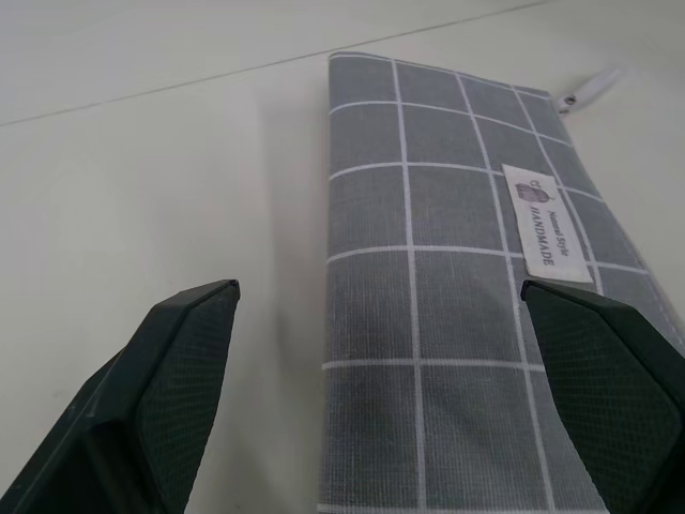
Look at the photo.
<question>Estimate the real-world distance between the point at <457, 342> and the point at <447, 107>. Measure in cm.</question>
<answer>Around 11.6 centimeters, point to point.</answer>
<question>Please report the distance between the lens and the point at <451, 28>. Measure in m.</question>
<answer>It's about 0.301 meters away.</answer>
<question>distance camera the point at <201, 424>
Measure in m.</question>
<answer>Its depth is about 0.077 meters.</answer>
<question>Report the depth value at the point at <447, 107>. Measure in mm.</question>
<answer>Roughly 192 millimeters from the viewpoint.</answer>
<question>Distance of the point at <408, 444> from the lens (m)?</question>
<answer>About 0.110 meters.</answer>
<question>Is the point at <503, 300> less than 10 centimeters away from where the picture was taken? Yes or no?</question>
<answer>No.</answer>
